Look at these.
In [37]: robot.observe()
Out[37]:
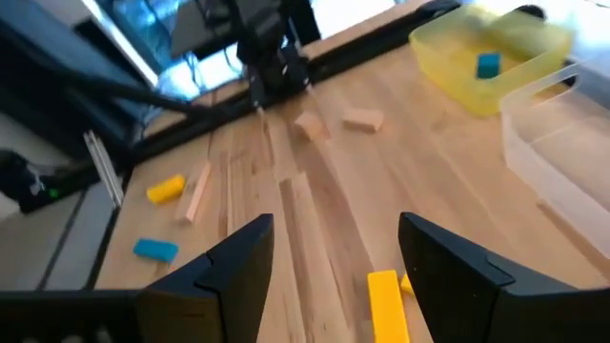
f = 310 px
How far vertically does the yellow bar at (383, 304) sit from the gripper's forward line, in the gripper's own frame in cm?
down 16.4
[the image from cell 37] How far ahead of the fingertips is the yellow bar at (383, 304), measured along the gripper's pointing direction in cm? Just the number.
13.3
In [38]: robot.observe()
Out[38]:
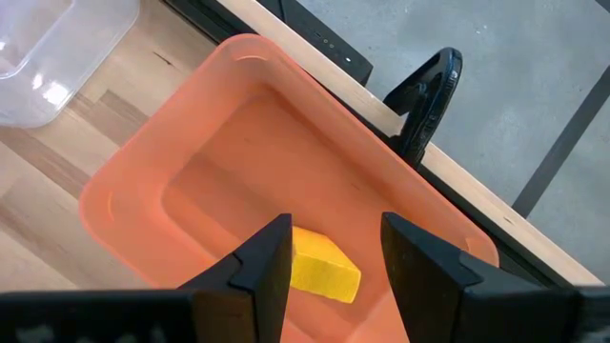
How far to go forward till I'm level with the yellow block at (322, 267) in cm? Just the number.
1.2
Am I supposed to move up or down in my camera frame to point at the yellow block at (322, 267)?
down
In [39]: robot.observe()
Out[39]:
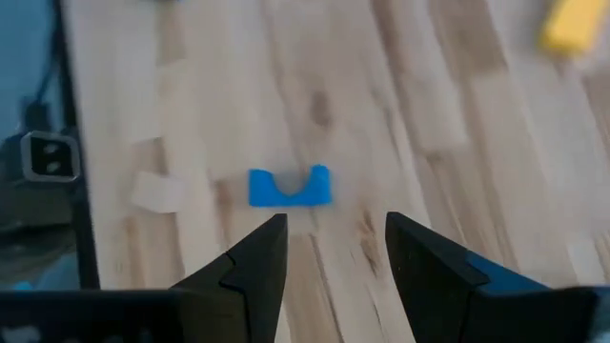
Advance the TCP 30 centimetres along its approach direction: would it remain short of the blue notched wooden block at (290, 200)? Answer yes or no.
no
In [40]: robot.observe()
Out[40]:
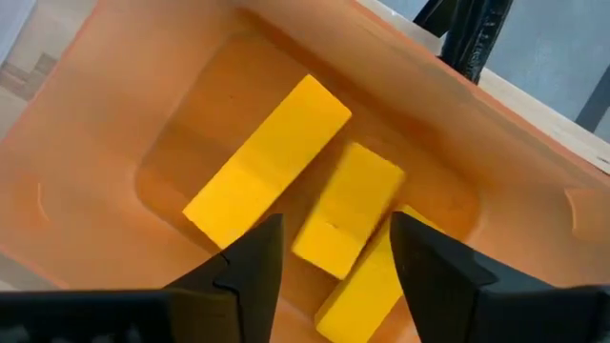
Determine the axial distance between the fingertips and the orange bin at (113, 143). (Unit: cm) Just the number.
4.9
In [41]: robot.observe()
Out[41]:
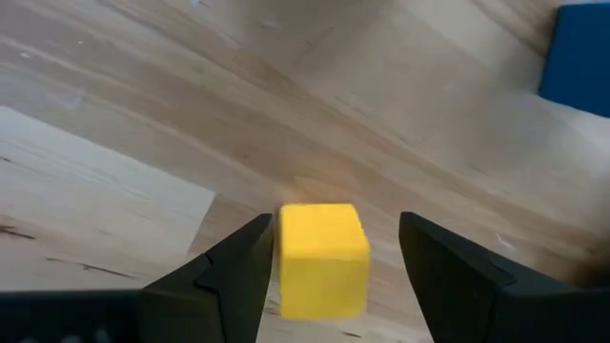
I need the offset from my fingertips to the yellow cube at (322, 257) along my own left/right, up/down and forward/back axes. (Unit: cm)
left 0.7, down 0.3 and back 1.5
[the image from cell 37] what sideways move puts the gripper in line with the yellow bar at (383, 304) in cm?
right 5.8
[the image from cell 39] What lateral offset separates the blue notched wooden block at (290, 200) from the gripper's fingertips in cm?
left 2.8
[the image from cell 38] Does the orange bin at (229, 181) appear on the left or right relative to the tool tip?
left
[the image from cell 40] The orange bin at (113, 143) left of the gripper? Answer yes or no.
yes
